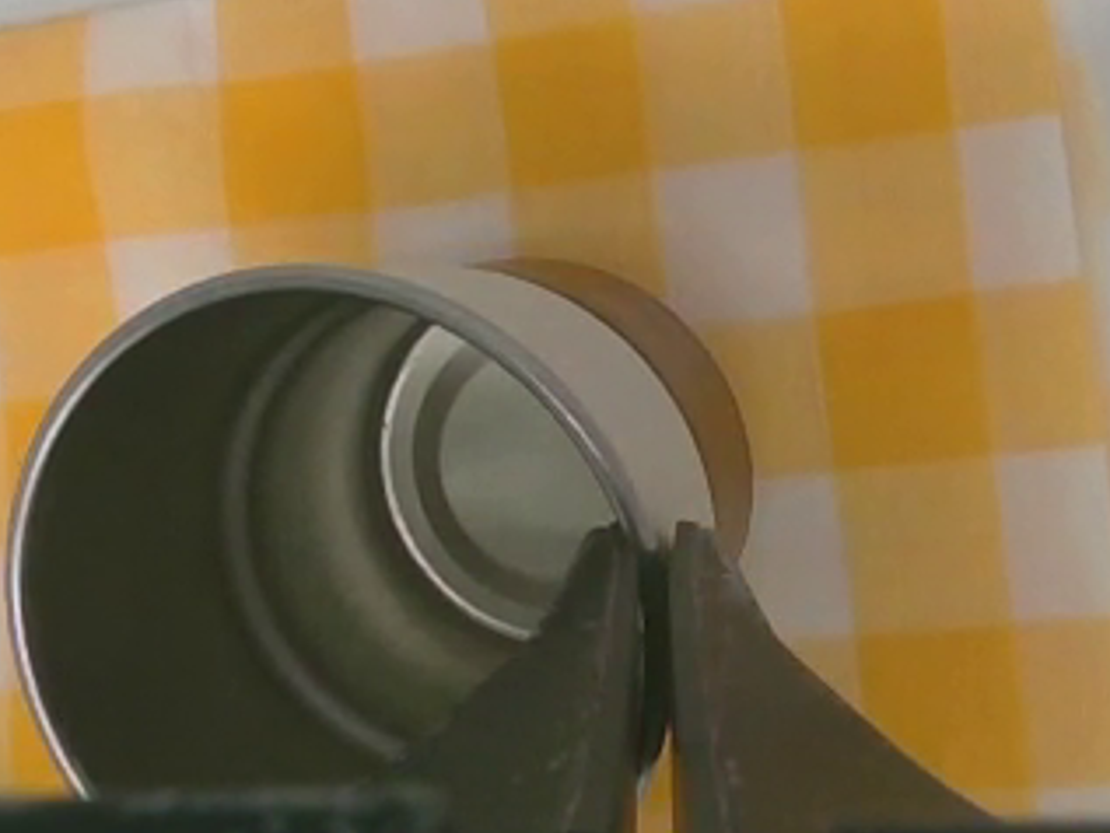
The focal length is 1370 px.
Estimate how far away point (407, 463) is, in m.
0.213
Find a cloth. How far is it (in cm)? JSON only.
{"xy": [786, 103], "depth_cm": 22.1}
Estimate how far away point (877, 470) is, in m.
0.218
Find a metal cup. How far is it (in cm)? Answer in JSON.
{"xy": [320, 484], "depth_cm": 20.0}
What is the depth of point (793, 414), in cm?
22.0
